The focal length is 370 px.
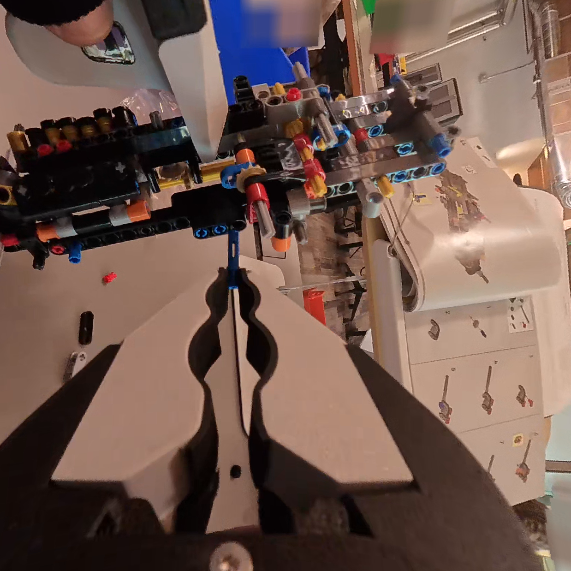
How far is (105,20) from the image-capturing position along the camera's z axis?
0.314ft

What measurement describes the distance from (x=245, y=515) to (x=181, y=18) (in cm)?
45.2

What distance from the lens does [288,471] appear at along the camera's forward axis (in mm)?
68

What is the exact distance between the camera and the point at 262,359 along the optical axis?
0.329 feet

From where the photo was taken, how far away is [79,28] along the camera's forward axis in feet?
0.306

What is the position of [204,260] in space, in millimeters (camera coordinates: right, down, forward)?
(-90, -26, 393)

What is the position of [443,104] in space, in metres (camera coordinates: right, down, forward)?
(0.557, -0.650, 1.500)

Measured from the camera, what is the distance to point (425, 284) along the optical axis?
391 mm

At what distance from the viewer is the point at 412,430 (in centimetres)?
7.6

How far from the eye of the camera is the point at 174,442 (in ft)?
0.215

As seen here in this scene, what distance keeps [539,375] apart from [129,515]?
0.544 metres

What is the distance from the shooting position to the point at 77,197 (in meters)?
0.137

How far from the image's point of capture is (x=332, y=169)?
0.168 meters

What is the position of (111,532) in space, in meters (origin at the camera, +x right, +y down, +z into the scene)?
(-0.028, 0.039, 0.053)
